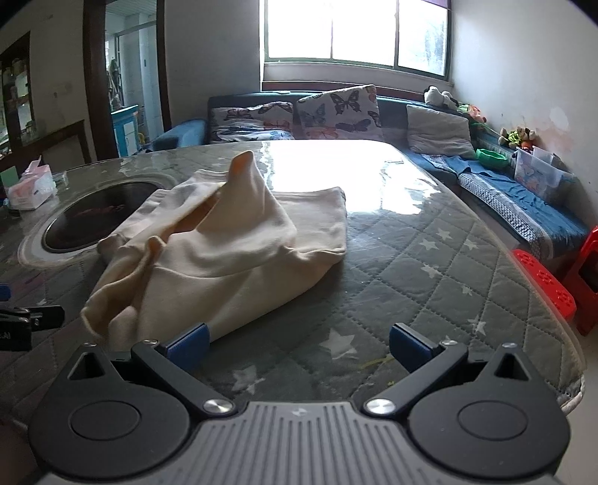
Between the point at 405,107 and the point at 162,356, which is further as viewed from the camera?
the point at 405,107

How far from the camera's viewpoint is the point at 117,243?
0.24 meters

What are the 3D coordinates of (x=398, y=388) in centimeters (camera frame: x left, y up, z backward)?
(-2.5, -3.4, -6.2)

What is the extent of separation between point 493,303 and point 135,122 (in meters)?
4.04

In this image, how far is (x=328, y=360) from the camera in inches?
7.00

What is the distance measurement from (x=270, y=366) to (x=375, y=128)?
2080 mm

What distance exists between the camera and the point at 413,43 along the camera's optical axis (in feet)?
7.09

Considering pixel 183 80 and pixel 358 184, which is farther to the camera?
pixel 183 80

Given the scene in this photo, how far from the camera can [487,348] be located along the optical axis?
176 millimetres

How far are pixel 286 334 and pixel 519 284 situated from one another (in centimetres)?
25.8

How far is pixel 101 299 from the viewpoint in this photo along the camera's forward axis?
5.84 inches

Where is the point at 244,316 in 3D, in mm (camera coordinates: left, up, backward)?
(41, -42, -194)

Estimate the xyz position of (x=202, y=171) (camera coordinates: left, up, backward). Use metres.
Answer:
(0.168, 0.148, -0.434)

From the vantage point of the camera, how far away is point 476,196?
138.5 centimetres

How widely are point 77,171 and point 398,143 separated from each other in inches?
83.12

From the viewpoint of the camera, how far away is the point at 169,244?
196 millimetres

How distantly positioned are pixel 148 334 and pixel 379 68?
306.5 cm

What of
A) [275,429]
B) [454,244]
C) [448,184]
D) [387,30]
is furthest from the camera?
[387,30]

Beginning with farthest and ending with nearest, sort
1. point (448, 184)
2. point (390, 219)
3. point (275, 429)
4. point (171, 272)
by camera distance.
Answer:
point (448, 184) > point (390, 219) > point (171, 272) > point (275, 429)

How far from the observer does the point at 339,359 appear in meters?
0.18

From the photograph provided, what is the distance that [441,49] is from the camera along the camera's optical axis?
217.2 cm

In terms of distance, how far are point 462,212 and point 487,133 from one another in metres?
2.28

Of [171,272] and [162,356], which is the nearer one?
[162,356]
